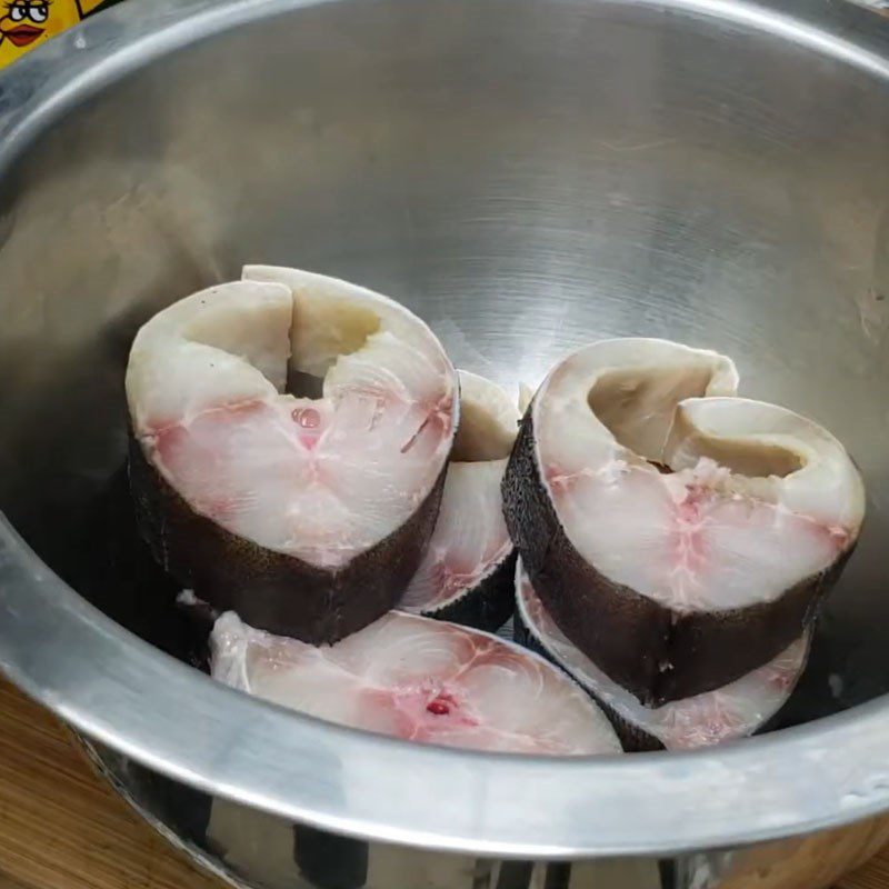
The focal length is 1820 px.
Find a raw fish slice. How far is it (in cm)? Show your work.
Location: (420, 685)
Edges: (210, 645), (607, 721)
Span in the image = sqrt((607 - 210)^2 + (721 - 645)^2) = 404 px
True span: about 10.0 cm
Depth = focal length * true span / span in the image = 1820 * 10.0 / 404 = 45.0 cm
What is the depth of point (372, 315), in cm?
50.1
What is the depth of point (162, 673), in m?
0.362
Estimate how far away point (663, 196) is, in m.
0.558
